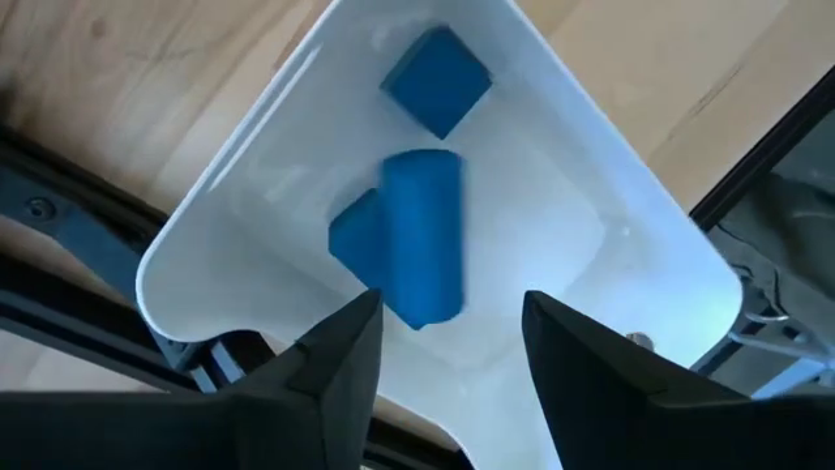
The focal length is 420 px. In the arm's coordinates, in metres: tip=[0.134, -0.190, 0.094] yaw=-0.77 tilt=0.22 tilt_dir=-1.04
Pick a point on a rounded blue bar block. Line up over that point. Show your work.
Rounded blue bar block: at (424, 248)
Spot straight below the gripper: (408, 216)
Error right in the picture ≈ 0.006 m
Error up in the picture ≈ -0.015 m
Picture right, in the arm's axes = (cos(yaw), sin(yaw)) = (cos(-0.77), sin(-0.77)) = (0.718, -0.696)
Picture up, in the arm's axes = (-sin(yaw), cos(yaw)) = (0.696, 0.718)
Move = error right × picture right + error up × picture up = 0.006 × (0.718, -0.696) + (-0.015) × (0.696, 0.718) = (-0.006, -0.015) m
New position = tip + move = (0.134, -0.190) + (-0.006, -0.015) = (0.128, -0.205) m
Length of the move = √((-0.006)² + (-0.015)²) = 0.016 m
Lined up before the move (within 0.02 m)? 0.016 < 0.02, so yes
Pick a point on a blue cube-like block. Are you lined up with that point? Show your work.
Blue cube-like block: at (437, 80)
Spot straight below the gripper: (408, 216)
Error right in the picture ≈ 0.015 m
Error up in the picture ≈ 0.052 m
Picture right, in the arm's axes = (cos(yaw), sin(yaw)) = (cos(-0.77), sin(-0.77)) = (0.718, -0.696)
Picture up, in the arm's axes = (-sin(yaw), cos(yaw)) = (0.696, 0.718)
Move = error right × picture right + error up × picture up = 0.015 × (0.718, -0.696) + 0.052 × (0.696, 0.718) = (0.047, 0.027) m
New position = tip + move = (0.134, -0.190) + (0.047, 0.027) = (0.181, -0.163) m
Length of the move = √(0.047² + 0.027²) = 0.054 m
Lined up (within 0.02 m)? 0.054 ≥ 0.02, so no
